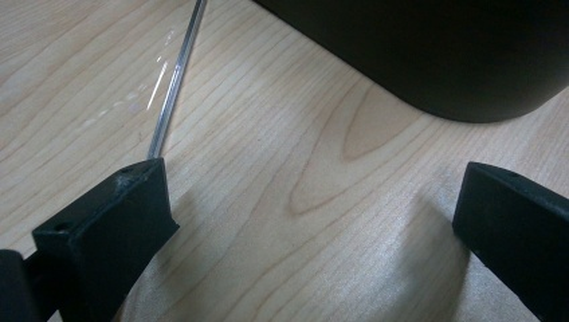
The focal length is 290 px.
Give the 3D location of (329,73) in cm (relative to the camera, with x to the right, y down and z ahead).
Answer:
(1.9, -3.7, 12.1)

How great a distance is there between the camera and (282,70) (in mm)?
122

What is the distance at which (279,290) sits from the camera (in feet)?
0.284

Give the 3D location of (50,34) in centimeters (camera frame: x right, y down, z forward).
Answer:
(-10.5, -5.7, 12.9)

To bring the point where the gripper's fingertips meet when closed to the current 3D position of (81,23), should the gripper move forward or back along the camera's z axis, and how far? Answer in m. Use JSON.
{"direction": "forward", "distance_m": 0.019}

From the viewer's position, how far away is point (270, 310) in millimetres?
84

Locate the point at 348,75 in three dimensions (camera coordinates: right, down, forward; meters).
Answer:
(0.026, -0.035, 0.121)

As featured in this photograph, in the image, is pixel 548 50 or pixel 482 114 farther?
pixel 482 114

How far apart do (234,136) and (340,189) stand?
4.3 centimetres

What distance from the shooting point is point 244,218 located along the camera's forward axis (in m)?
0.095

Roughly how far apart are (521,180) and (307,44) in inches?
3.68

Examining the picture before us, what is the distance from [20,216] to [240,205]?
0.236ft

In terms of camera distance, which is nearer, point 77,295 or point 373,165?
point 77,295

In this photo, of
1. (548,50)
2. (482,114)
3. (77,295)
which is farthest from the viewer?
(482,114)

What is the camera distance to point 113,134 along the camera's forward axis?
0.108m

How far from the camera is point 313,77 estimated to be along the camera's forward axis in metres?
0.120

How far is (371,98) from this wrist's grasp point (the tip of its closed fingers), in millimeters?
41

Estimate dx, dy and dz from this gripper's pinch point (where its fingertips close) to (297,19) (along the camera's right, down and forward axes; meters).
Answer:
(-0.004, -0.069, 0.013)

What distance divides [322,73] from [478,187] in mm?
72

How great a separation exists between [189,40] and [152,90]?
3.0 centimetres

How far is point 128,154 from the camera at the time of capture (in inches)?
4.12

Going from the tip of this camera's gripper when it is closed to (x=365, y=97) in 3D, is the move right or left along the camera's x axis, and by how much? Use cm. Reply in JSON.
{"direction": "right", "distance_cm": 2.3}

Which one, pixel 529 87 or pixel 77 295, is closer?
pixel 77 295

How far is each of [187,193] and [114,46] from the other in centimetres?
7.9

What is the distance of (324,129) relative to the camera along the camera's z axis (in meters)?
0.110

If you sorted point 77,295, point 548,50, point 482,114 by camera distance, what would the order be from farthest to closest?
1. point 482,114
2. point 548,50
3. point 77,295

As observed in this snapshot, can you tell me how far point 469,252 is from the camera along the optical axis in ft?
0.299
